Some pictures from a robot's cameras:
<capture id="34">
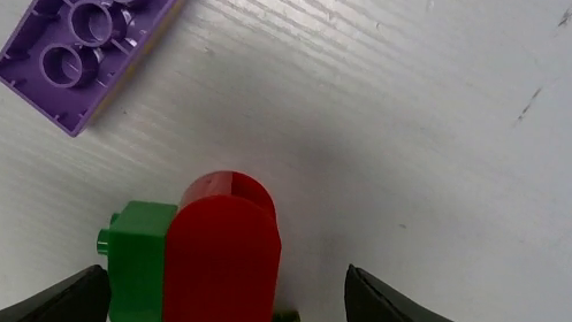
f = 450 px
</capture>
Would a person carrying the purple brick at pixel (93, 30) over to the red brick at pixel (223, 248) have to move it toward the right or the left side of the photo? Right.
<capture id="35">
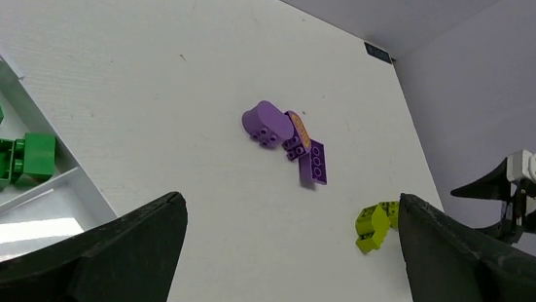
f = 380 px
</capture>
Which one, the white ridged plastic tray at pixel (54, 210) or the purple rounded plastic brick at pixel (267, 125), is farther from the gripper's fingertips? The purple rounded plastic brick.
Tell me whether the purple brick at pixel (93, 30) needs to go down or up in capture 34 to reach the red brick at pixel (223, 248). Down.
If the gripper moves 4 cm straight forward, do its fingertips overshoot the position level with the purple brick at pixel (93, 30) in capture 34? No.
